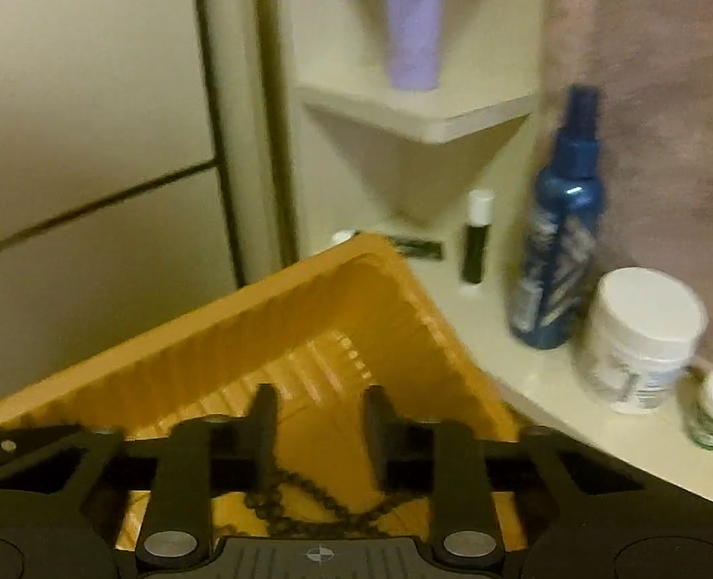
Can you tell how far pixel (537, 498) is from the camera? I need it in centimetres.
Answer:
7.1 centimetres
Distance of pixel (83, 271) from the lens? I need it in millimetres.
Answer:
480 millimetres
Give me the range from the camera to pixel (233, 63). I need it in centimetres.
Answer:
45.3 centimetres
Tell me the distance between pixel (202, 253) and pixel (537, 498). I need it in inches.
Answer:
21.8 inches
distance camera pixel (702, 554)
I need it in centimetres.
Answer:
4.8 centimetres
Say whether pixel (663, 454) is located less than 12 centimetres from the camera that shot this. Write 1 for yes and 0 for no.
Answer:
0
